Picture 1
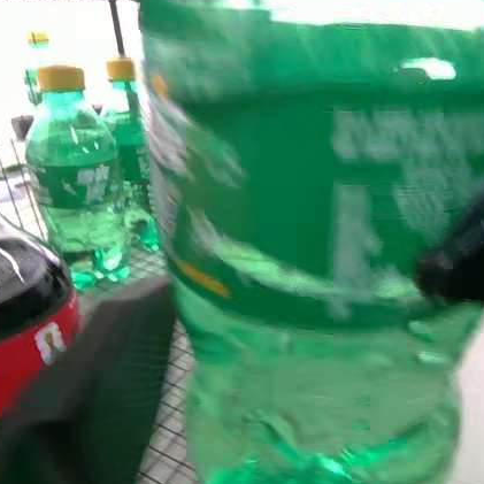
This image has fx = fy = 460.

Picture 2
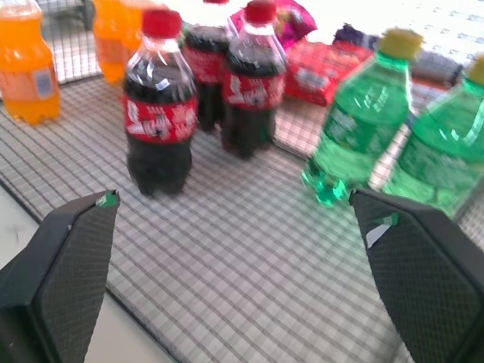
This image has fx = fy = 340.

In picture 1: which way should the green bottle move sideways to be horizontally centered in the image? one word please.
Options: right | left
right
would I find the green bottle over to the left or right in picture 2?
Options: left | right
right
